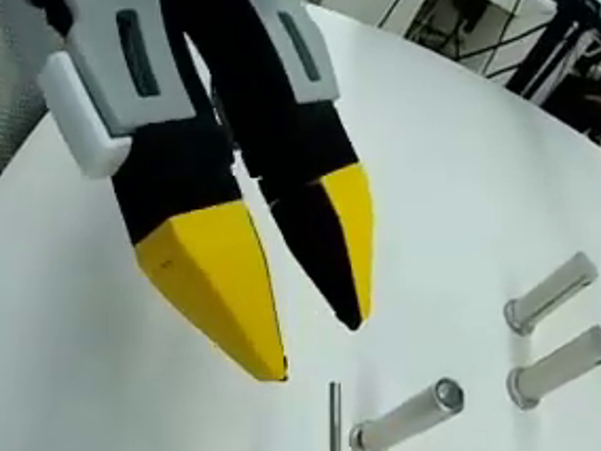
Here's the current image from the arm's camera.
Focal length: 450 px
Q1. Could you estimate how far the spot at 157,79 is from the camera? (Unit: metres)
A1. 0.098

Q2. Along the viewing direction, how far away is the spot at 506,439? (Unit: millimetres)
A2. 201

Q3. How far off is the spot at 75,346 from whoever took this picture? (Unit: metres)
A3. 0.166

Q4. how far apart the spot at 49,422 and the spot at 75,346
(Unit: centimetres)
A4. 3.5

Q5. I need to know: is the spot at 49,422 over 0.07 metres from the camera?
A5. yes

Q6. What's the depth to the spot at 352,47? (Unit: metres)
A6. 0.434

